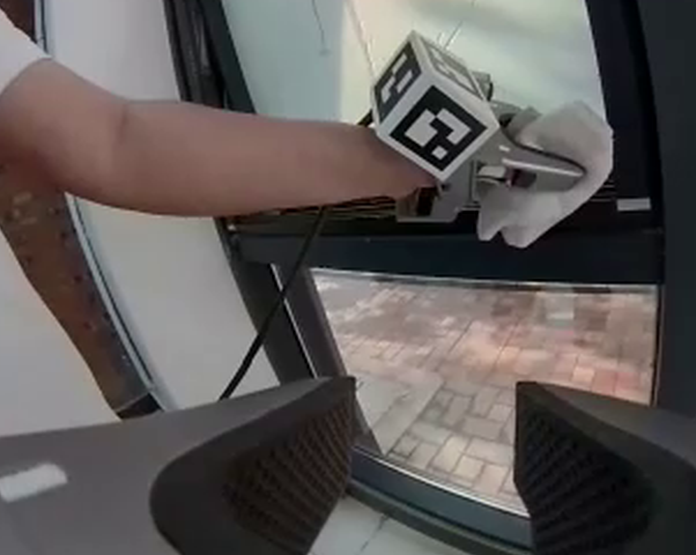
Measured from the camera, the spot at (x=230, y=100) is 745 millimetres away.
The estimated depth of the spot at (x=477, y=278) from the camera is 418 millimetres.
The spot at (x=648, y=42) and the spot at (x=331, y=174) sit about 291 millimetres from each other.
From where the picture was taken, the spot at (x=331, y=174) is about 274 millimetres away.
